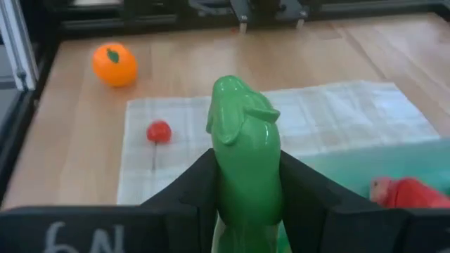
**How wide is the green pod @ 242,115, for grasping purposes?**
Maybe 2.6 centimeters.

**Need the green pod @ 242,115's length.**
About 6.1 centimeters.

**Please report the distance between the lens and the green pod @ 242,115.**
It's 9.0 centimeters away.

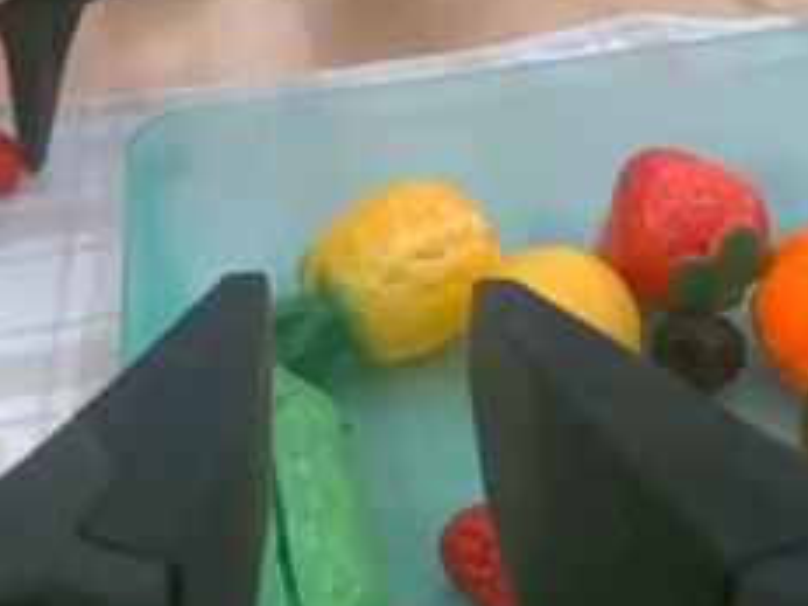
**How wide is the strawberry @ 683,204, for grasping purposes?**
Maybe 4.1 centimeters.

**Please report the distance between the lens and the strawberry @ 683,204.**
It's 30.3 centimeters away.

